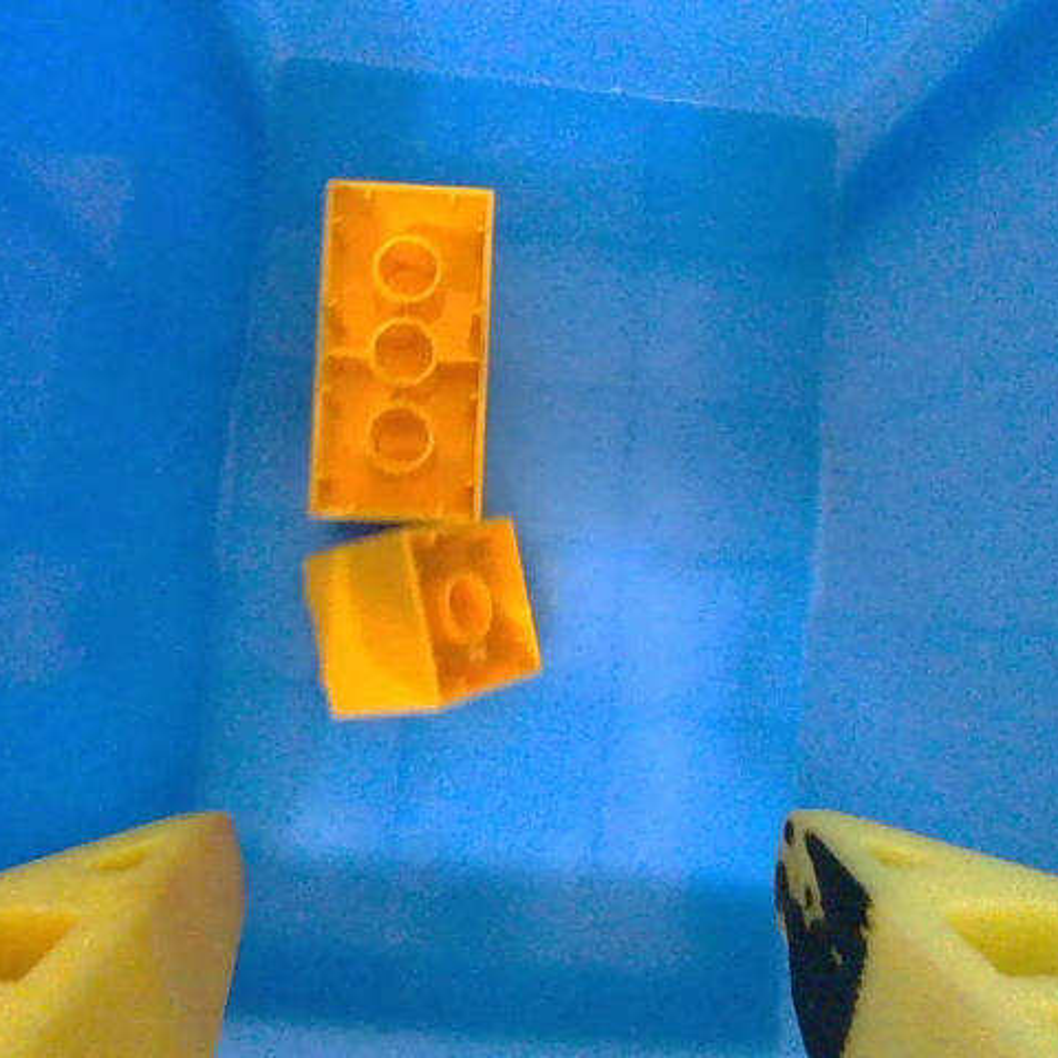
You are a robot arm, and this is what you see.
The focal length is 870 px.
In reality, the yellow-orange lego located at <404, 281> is 31 millimetres wide.
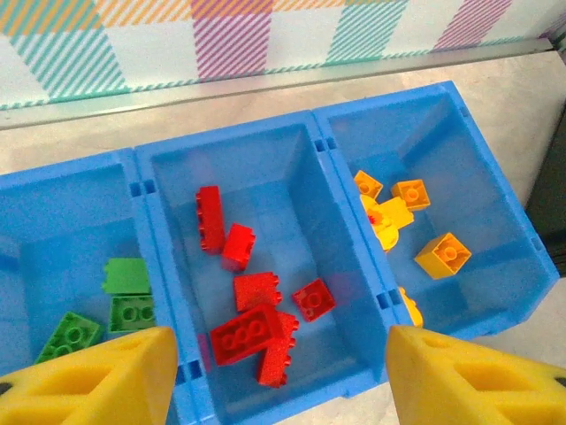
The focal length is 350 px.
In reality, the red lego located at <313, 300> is 35 millimetres wide.
